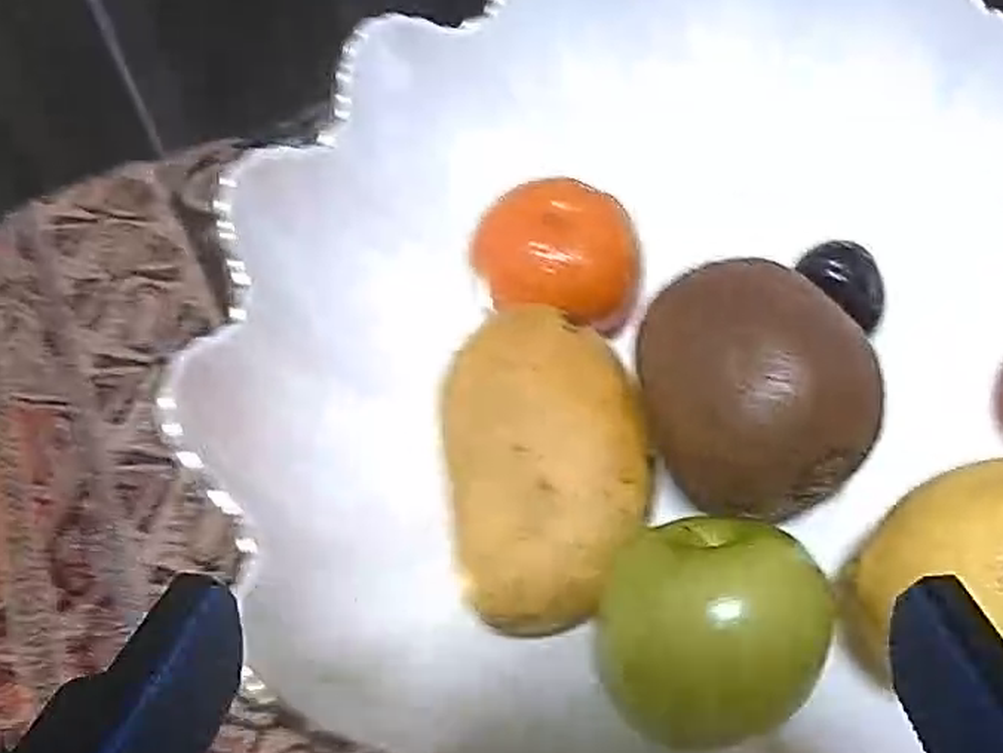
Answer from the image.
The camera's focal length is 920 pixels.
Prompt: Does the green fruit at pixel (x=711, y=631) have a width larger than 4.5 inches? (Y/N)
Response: N

